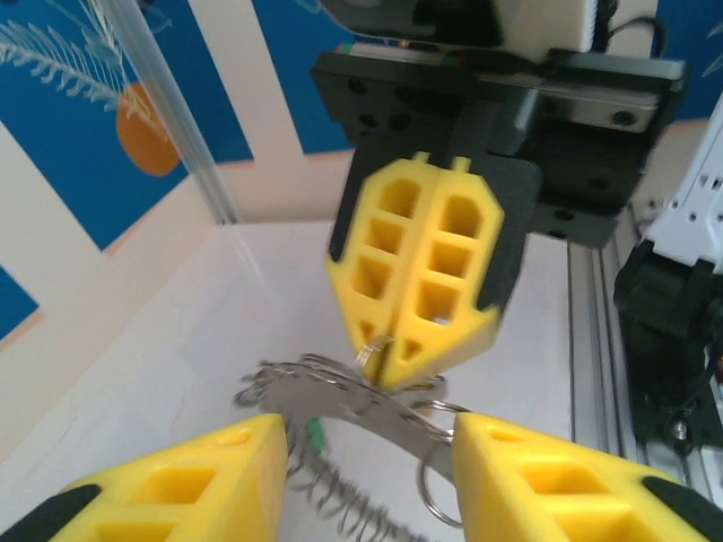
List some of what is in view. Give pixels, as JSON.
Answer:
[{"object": "keyring", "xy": [373, 410]}]

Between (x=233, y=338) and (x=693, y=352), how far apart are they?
571 mm

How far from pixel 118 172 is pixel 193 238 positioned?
0.206m

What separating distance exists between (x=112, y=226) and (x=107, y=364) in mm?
229

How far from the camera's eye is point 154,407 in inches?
23.86

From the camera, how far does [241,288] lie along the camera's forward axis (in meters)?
0.773

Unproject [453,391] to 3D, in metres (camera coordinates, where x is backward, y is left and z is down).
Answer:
(-0.512, -0.105, 0.139)

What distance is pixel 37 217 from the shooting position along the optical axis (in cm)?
63.5

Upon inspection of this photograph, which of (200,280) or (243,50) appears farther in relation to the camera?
(200,280)

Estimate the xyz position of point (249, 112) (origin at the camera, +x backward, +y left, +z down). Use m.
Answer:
(-0.808, 0.206, -0.288)

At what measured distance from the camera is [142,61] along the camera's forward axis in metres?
0.775

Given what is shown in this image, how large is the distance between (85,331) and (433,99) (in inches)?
29.67

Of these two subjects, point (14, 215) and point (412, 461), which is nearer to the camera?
point (412, 461)

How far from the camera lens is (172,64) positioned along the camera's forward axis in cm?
79.0

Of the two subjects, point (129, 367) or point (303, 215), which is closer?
point (129, 367)

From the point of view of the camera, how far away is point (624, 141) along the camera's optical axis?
125mm

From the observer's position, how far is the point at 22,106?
2.011 ft

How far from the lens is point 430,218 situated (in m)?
0.120
